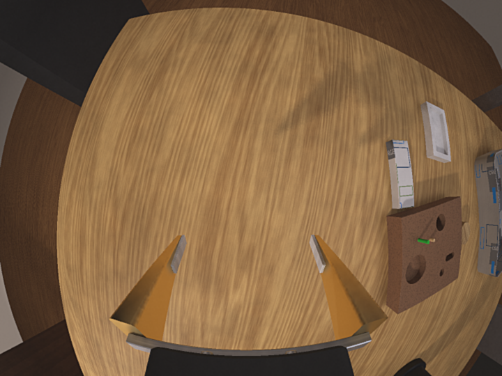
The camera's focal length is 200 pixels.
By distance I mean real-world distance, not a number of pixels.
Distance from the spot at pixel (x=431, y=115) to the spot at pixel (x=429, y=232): 18.8 cm
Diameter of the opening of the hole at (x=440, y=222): 2.4 cm
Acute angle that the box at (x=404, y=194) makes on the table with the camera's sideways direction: 87°
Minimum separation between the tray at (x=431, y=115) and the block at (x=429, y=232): 5.5 cm
